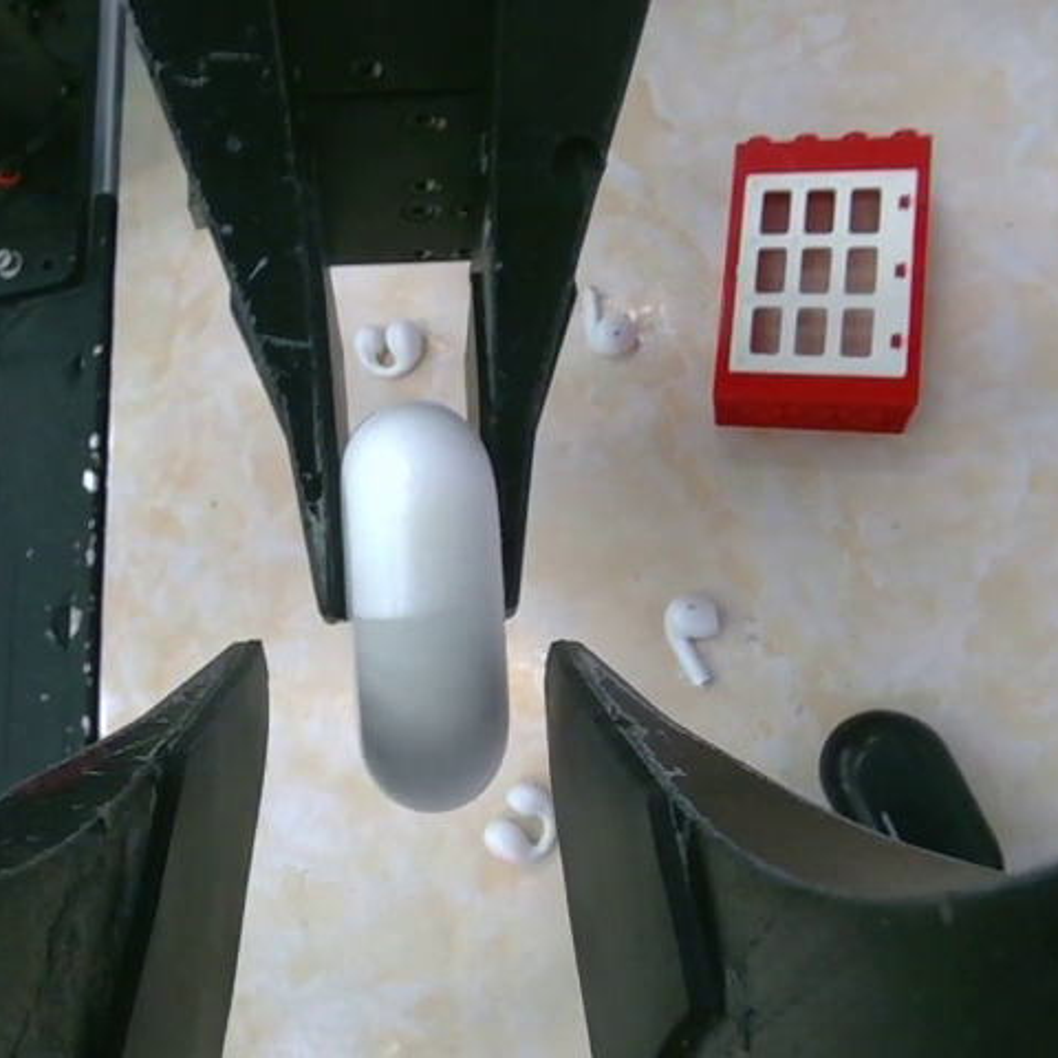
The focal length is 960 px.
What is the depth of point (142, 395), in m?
0.430
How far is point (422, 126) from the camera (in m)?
0.167
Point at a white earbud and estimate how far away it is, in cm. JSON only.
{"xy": [688, 611], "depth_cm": 32.7}
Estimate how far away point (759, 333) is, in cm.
32.0
